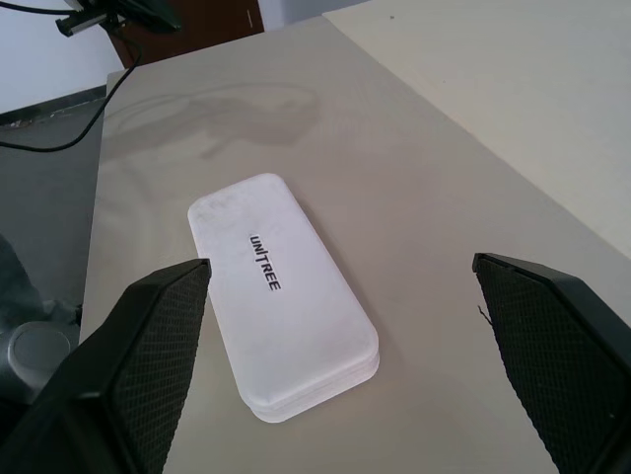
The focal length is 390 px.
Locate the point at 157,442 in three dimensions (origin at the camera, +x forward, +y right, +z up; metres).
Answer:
(0.067, -0.026, -0.036)

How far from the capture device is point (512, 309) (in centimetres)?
8.5

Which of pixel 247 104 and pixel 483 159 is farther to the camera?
pixel 247 104

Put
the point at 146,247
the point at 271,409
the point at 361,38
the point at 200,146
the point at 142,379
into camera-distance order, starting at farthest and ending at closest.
the point at 361,38 > the point at 200,146 > the point at 146,247 > the point at 271,409 > the point at 142,379

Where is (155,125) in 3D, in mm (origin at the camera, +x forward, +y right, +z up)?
(474, -189, 135)

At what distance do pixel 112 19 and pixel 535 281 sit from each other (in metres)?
0.407

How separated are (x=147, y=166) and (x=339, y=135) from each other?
20.8 centimetres

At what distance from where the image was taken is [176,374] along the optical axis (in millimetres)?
77

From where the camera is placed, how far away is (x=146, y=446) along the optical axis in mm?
64

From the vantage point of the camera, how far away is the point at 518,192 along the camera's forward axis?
30.1 centimetres

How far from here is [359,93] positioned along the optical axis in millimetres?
452

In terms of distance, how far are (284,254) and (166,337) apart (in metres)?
0.190

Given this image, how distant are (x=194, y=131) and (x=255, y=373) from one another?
0.328 metres

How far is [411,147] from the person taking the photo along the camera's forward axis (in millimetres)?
364

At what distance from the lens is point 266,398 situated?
0.201 metres

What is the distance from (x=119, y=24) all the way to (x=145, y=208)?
0.560ft

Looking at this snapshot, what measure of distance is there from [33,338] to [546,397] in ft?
1.666

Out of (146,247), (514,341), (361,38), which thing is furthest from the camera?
(361,38)

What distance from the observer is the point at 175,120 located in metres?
0.476

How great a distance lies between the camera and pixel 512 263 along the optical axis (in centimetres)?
8.9

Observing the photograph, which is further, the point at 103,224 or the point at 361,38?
the point at 361,38

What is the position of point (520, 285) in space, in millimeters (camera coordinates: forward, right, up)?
(82, 44, -10)

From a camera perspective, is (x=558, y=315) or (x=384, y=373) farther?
(x=384, y=373)
